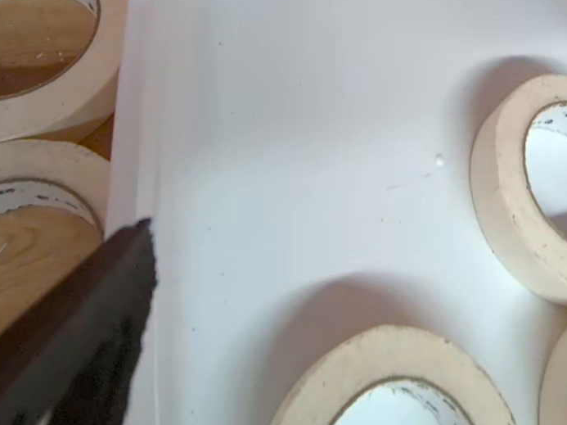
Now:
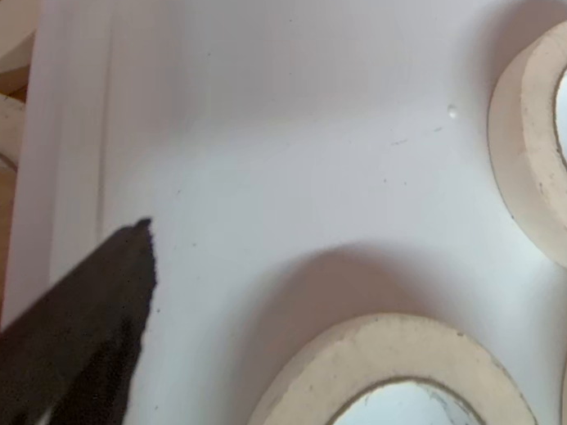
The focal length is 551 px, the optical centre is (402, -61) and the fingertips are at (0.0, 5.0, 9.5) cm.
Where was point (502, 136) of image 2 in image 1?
[482, 180]
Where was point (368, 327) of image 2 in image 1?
[370, 334]
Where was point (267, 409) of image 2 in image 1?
[288, 402]
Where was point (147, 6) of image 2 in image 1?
[184, 69]
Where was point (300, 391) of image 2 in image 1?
[315, 386]
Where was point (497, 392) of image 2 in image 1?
[478, 390]
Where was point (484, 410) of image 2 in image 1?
[468, 405]
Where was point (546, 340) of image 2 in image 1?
[523, 356]
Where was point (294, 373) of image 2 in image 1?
[309, 374]
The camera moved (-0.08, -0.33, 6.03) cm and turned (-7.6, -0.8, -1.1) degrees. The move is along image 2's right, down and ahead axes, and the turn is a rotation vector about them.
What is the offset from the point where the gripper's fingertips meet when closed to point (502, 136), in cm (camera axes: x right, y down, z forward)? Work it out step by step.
In image 1: (482, 180)
Lens distortion: small, but non-square pixels can throw off triangulation
Depth by eye ≈ 27.0 cm
Right of the camera ≈ 4.9 cm
Down from the camera ≈ 9.0 cm
Offset = (right, down, depth) - fingertips = (4.9, 9.0, 27.0) - (0.0, 5.0, 9.5) = (4.9, 4.0, 17.5) cm
If I closed now, would that point be between the fingertips? no
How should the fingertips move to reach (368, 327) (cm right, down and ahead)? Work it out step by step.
In image 1: (370, 334)
Lens distortion: small
Without the rotation = (370, 334) rotated by (7.6, 0.8, 1.1) degrees = (374, 232)
Disparity in y = 232 - 327 = -95 px
Pixels from centre = 232 - (-61) = 293 px
Depth = (focal length · move down - pixels from centre · move ahead) / disparity = (551 · (-0.33) - 293 · 6.03) / (-95) = (-181.83 - 1766.79) / (-95) = -1948.62 / (-95) = 20.5 cm
Right of the camera ≈ -1.3 cm
Down from the camera ≈ 13.5 cm
Offset = (right, down, depth) - fingertips = (-1.3, 13.5, 20.5) - (0.0, 5.0, 9.5) = (-1.3, 8.5, 11.0) cm
If I closed now, would that point be between the fingertips? no
